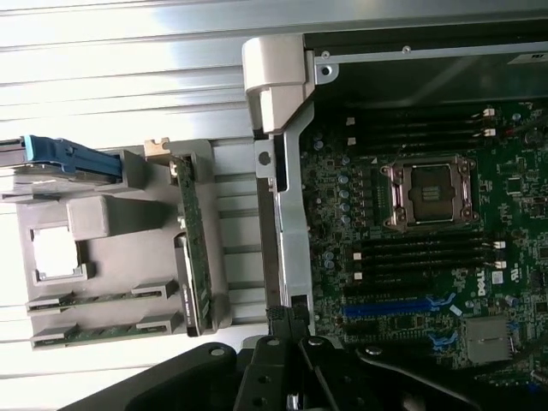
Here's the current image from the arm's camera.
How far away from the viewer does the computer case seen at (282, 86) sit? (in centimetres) Looks like 20.4 cm.
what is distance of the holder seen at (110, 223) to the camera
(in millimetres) Around 230 mm.
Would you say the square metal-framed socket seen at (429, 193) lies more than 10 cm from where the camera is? yes
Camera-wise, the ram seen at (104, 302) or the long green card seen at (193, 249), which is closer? That's the long green card.
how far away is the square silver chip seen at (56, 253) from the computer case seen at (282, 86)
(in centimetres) Roughly 29.8 cm.
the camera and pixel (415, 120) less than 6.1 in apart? no
